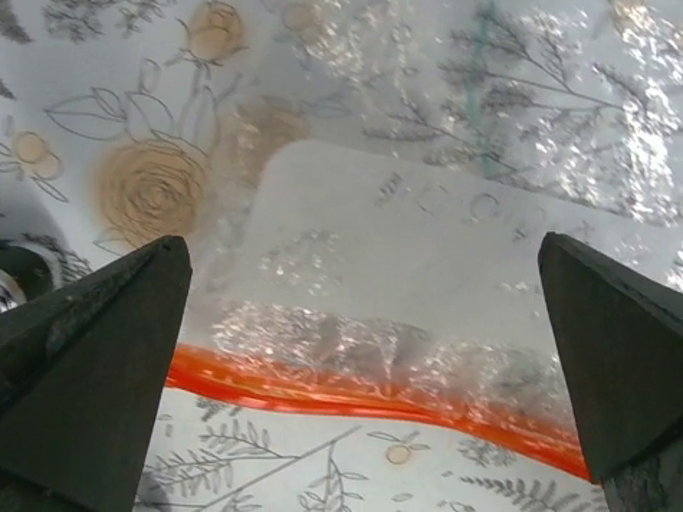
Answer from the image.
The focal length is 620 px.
What's the remaining forward stroke to the white label at (397,240)? Give it in cm. Leave out the unit.
3.4
Figure out whether the white label at (397,240) lies left or right of the hand.
right
How far does the zipper at (355,390) sit from the gripper fingertips? Give it in cm. Leave out the unit.
8.9
